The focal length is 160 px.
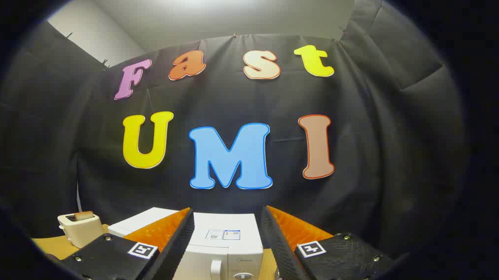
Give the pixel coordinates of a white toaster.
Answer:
(80,227)

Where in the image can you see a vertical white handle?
(216, 275)

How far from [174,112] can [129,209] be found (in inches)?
23.81

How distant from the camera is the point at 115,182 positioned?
1.915ft

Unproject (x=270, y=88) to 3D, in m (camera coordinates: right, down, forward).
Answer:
(0.097, -0.266, 0.683)

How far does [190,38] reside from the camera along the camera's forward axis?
1.69 metres

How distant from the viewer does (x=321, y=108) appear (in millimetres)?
647

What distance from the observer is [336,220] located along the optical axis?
547 millimetres

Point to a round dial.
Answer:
(242, 276)

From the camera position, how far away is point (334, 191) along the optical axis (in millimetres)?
572

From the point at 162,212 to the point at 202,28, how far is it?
7.451 feet

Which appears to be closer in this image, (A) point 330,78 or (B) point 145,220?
(B) point 145,220

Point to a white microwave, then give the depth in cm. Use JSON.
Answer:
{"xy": [224, 252], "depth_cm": 25.2}

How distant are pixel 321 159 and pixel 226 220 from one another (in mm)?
440

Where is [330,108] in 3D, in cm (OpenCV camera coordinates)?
(36.4, -15.9, 64.6)

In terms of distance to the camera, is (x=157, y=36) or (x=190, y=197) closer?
(x=190, y=197)

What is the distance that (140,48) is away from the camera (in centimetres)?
161.9

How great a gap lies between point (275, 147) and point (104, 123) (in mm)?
944

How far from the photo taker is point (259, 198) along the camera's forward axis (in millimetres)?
580

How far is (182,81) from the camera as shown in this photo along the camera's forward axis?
2.357ft

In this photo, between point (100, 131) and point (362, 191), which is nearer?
point (362, 191)
